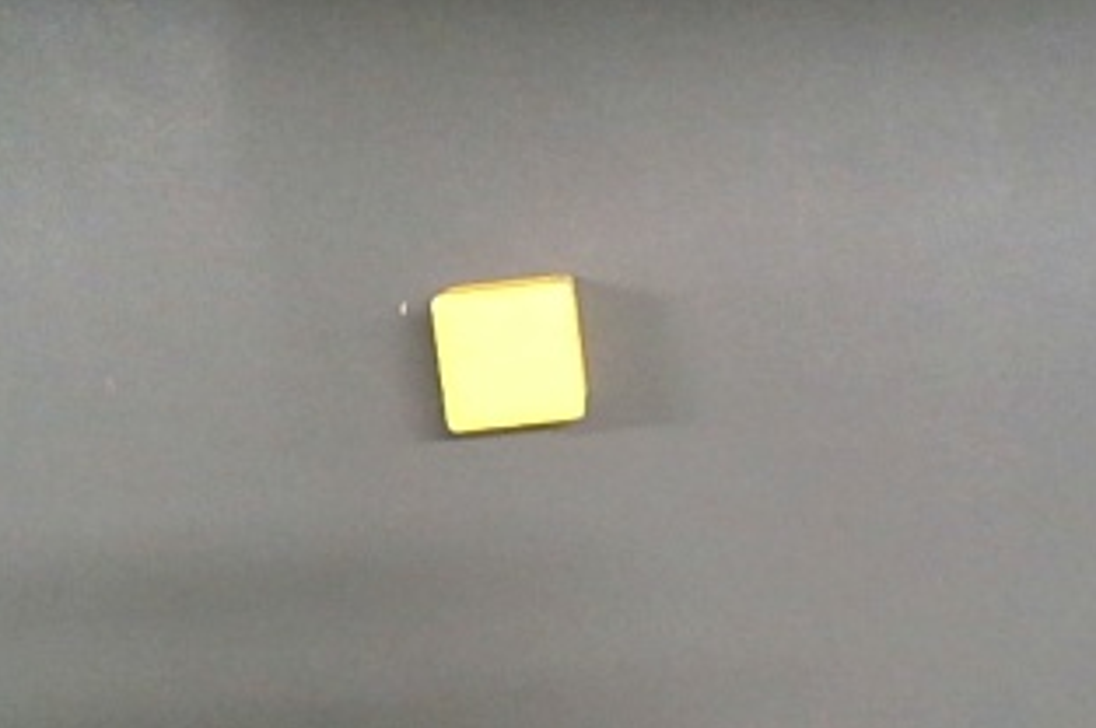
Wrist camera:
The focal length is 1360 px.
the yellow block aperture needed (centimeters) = 5.2
